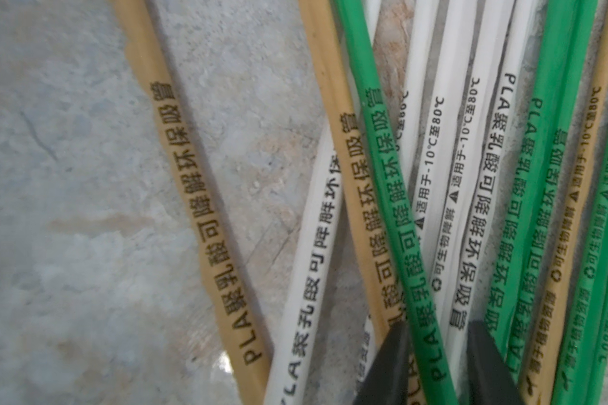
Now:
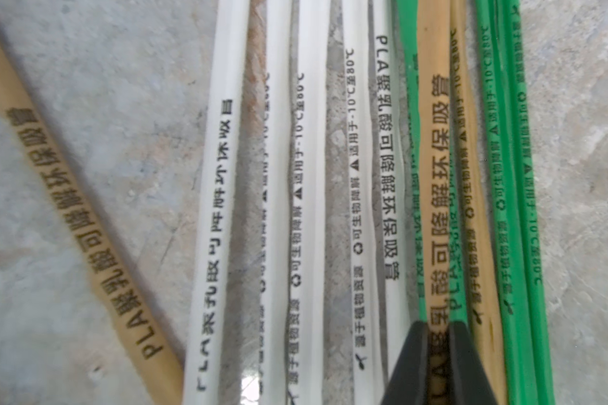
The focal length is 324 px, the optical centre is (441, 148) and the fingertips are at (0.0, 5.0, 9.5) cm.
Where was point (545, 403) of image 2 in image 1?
out of view
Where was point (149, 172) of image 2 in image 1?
[277, 166]
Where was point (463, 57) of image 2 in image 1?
[598, 115]
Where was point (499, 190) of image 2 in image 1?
[592, 257]
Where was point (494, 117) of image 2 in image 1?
out of view
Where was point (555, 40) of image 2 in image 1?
out of view
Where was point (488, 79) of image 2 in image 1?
out of view
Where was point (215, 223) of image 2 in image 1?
[320, 238]
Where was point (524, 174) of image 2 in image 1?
out of view
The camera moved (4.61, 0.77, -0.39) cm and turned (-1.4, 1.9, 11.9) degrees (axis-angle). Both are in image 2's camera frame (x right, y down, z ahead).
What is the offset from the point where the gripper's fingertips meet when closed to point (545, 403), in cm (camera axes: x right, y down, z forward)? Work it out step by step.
Match in image 1: out of view, so can't triangulate
Depth by eye ≈ 12.2 cm
Right of the camera ≈ 4.0 cm
Down from the camera ≈ 9.0 cm
From the fingertips = (right, down, depth) - fingertips = (4.0, 9.0, 12.2) - (0.0, 5.0, 9.5) = (4.0, 4.0, 2.7) cm
If I closed now, would that point be between the fingertips? no
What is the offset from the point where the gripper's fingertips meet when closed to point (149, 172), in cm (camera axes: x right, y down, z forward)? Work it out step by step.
Match in image 1: (277, 166)
Lens distortion: small
Without the rotation = (277, 166) rotated by (1.4, -1.9, -11.9) degrees = (270, 193)
Parallax in x = 270 - 149 = 121 px
Pixels from centre = 270 - 441 = -171 px
Depth = (focal length * move right - pixels from centre * move ahead) / parallax = (324 * 4.61 - (-171) * (-0.39)) / 121 = (1493.64 - 66.69) / 121 = 1426.95 / 121 = 11.8 cm
Right of the camera = (x - centre x) * depth / focal length = (149 - 441) * 11.8 / 324 = -10.6 cm
Down from the camera = (y - centre y) * depth / focal length = (172 - 148) * 11.8 / 324 = 0.9 cm
From the fingertips = (right, down, depth) - fingertips = (-10.6, 0.9, 11.8) - (0.0, 5.0, 9.5) = (-10.6, -4.1, 2.3) cm
If I closed now, would that point be between the fingertips? no
